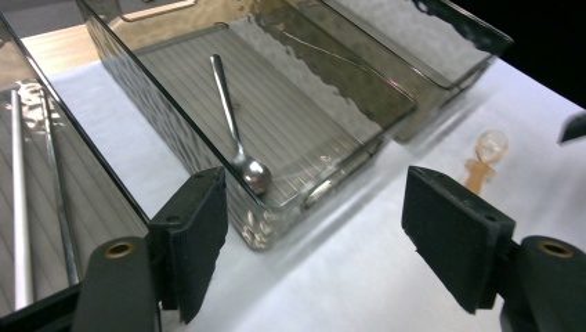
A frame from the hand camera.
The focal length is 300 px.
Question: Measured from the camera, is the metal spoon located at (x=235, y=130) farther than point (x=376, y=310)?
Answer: yes

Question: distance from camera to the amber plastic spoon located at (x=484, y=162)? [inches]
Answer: 11.9 inches

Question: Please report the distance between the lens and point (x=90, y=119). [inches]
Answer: 10.2 inches

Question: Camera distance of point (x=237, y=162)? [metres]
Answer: 0.258 metres

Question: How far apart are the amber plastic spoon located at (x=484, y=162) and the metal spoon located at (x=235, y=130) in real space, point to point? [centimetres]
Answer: 24.9 centimetres

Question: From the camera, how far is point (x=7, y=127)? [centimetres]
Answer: 23.7 centimetres

